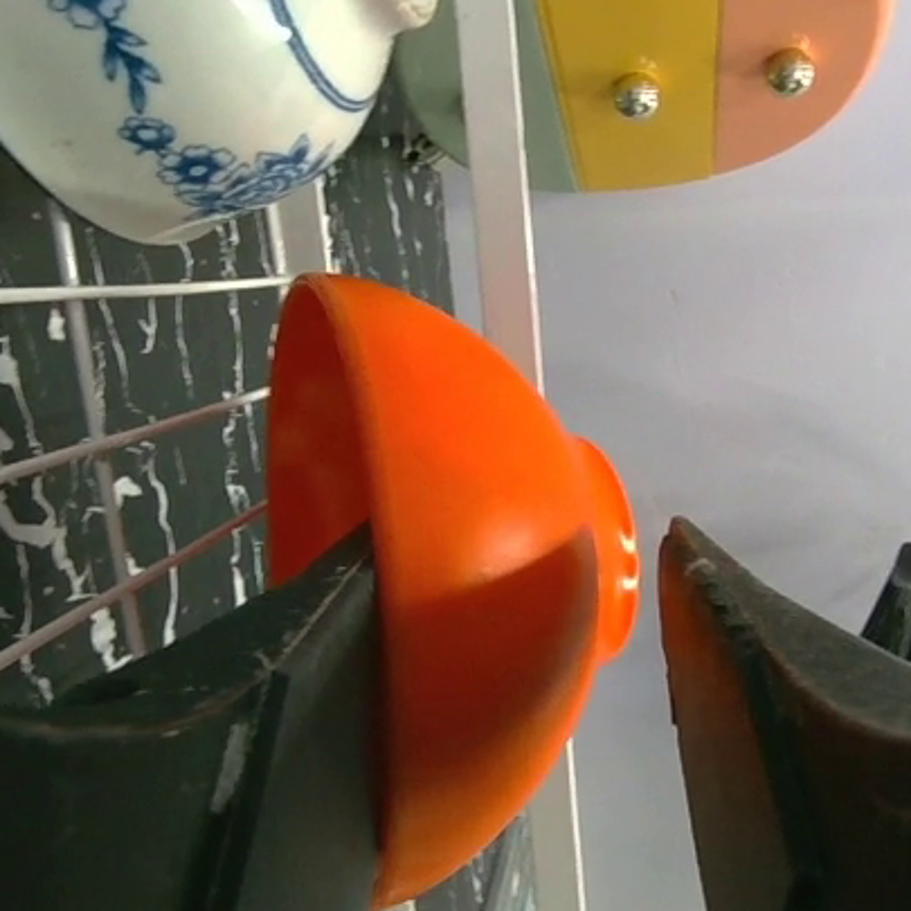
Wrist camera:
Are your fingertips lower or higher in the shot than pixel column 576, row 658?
higher
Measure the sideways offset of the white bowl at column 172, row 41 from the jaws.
5.3 cm to the left
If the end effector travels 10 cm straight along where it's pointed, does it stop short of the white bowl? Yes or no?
no
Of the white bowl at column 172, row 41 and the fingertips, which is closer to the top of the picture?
the white bowl at column 172, row 41
